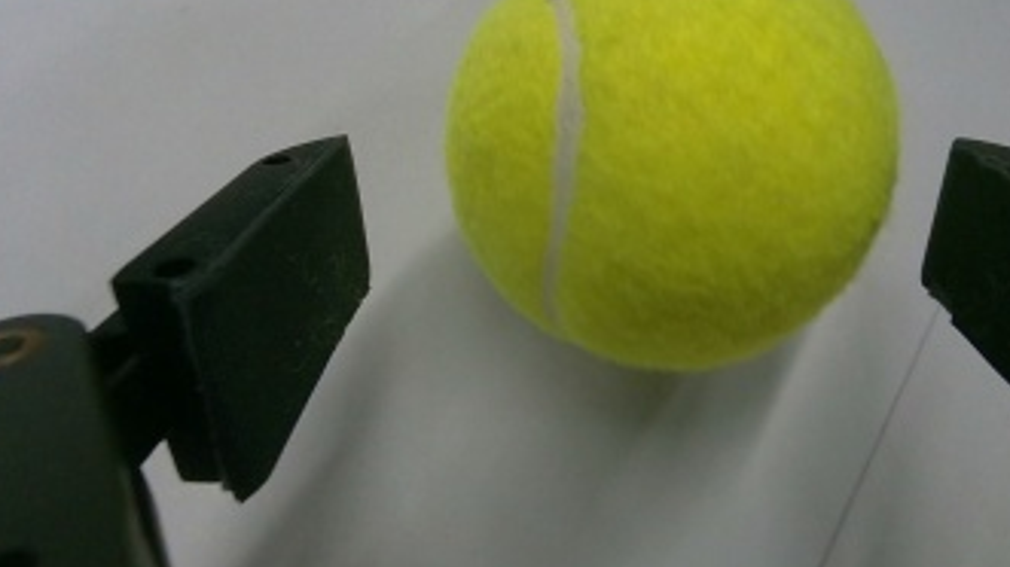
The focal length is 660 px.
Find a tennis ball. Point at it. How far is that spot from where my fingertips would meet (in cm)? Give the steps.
Where the fingertips would meet: pixel (633, 200), depth ≈ 10.8 cm
Tennis ball: pixel (672, 111), depth ≈ 7.2 cm
Forward = object depth - fingertip depth = 7.2 - 10.8 = -3.6 cm
Right of the fingertips ≈ 0.3 cm
Down from the fingertips ≈ -0.8 cm
Straight-line distance = sqrt(forward^2 + right^2 + down^2) = sqrt((-3.6)^2 + 0.3^2 + (-0.8)^2) = 3.7 cm
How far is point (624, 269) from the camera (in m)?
0.078
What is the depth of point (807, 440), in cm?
12.3
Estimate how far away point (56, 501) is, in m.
0.046
